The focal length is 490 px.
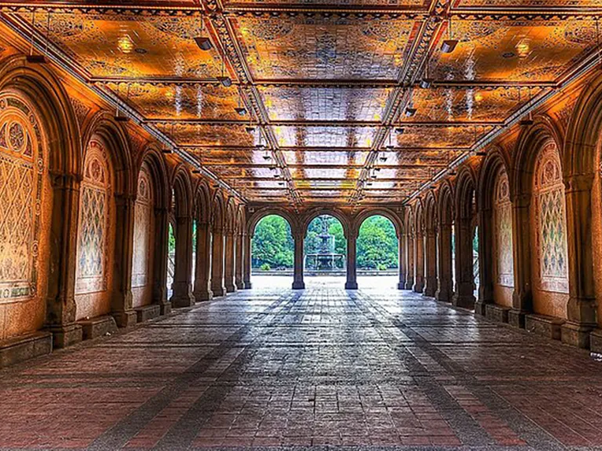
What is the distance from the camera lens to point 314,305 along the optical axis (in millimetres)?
16215

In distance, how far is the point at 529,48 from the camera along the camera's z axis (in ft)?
22.6

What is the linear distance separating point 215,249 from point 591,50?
648 inches

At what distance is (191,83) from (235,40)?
6.37 ft

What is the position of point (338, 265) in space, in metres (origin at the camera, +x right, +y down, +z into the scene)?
(3.00, 3.20, 38.84)

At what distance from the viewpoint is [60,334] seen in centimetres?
837

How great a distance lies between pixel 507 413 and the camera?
15.3 feet

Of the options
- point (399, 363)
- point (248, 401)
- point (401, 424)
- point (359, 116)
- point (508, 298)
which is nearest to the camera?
point (401, 424)

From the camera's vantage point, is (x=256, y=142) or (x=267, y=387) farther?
(x=256, y=142)

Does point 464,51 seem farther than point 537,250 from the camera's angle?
No

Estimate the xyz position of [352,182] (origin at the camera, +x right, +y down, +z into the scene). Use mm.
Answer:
(2045, -1676, 19190)

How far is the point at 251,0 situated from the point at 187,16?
0.93 metres

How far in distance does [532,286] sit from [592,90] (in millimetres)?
4652

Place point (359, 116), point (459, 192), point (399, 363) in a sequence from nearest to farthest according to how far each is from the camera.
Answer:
point (399, 363)
point (359, 116)
point (459, 192)

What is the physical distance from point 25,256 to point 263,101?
4912mm

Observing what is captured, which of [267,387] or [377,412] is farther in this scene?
[267,387]

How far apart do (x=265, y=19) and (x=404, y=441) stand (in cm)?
508

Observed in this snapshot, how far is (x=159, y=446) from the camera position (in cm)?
394

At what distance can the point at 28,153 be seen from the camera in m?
8.07

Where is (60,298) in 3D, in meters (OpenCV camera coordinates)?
(-4.10, 1.25, 8.56)

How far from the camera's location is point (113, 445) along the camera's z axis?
399cm

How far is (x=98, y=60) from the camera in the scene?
7.80m

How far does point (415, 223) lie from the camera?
2391 cm
